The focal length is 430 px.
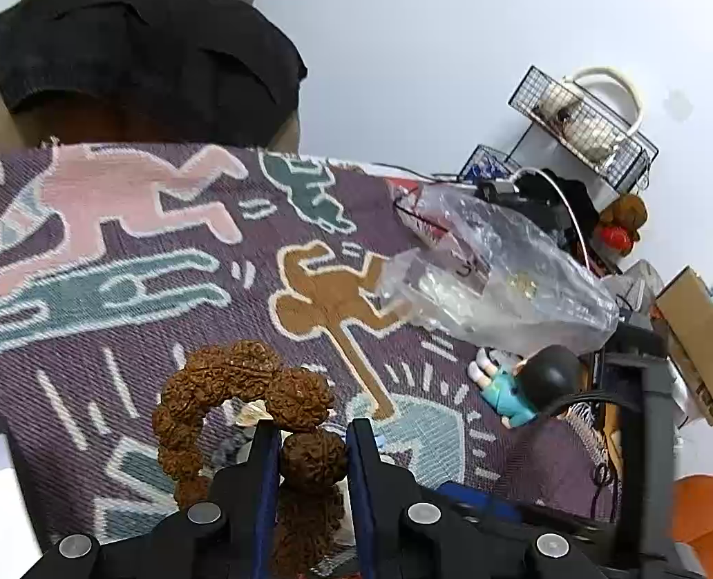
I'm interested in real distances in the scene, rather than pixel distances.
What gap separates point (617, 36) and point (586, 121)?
25.3 centimetres

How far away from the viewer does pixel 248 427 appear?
0.249 m

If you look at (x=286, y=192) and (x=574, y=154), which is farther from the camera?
(x=574, y=154)

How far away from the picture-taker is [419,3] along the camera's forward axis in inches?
36.33

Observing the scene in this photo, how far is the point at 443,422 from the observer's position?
33.7 cm

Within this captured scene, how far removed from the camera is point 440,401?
354mm

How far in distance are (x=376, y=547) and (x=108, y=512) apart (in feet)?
0.593

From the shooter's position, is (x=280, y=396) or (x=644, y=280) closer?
(x=280, y=396)

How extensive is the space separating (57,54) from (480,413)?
607 millimetres

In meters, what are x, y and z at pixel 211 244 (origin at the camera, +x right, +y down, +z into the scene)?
(-0.126, -0.041, 0.356)

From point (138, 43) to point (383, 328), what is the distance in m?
0.479

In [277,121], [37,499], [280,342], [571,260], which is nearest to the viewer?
[37,499]

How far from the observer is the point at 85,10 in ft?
1.222

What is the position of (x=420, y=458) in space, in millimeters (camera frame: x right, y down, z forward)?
(50, 125, 299)

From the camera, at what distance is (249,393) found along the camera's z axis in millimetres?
132

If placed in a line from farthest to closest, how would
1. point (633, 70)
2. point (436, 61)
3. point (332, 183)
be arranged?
1. point (436, 61)
2. point (633, 70)
3. point (332, 183)

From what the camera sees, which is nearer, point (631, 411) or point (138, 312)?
point (631, 411)

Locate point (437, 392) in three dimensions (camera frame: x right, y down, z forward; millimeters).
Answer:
(72, 88, 359)

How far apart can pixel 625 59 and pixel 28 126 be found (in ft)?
3.286

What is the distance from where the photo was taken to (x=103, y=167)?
1.051 feet

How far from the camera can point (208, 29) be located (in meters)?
0.494

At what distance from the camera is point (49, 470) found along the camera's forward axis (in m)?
0.170

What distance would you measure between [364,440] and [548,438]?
356 mm
